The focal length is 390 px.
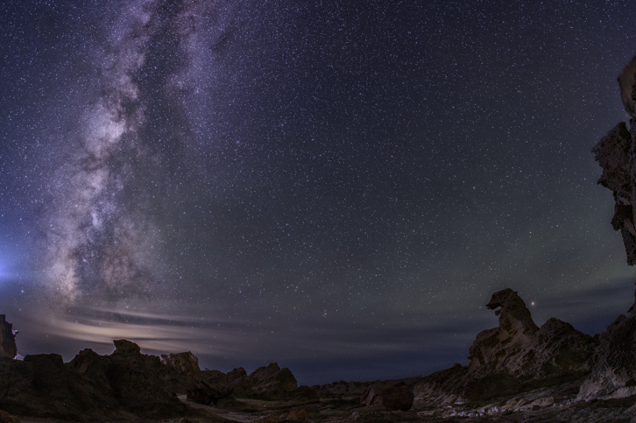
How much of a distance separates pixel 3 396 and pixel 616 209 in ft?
90.7

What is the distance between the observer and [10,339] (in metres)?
49.0

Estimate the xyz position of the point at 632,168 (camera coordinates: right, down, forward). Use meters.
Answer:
(10.28, -1.44, 14.06)

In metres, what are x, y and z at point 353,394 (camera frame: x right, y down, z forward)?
(3.26, 18.84, 40.82)

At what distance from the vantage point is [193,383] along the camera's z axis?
35371 mm

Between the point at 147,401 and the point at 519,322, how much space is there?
80.5 ft

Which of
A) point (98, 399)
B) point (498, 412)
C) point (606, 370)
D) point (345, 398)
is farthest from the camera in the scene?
point (345, 398)

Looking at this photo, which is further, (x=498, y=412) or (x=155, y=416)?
(x=155, y=416)

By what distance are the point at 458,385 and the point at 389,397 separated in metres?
5.13

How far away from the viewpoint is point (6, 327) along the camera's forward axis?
48651mm

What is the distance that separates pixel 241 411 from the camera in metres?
30.6

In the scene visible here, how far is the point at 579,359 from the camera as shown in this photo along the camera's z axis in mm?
22178

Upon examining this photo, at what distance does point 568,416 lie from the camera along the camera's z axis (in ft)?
37.5

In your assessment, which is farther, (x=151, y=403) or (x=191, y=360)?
(x=191, y=360)

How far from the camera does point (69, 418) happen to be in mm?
17435

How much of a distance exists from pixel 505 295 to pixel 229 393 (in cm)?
2454

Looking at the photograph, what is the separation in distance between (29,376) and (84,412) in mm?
3449

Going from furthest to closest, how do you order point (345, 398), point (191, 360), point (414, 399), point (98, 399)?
1. point (191, 360)
2. point (345, 398)
3. point (414, 399)
4. point (98, 399)

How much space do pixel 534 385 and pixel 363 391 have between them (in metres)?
22.8

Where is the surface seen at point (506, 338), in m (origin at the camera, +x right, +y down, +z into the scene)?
(12.18, 8.38, 27.29)

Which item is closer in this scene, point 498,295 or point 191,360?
point 498,295

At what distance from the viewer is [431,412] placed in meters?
21.9

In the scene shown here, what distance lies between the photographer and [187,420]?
67.2 feet
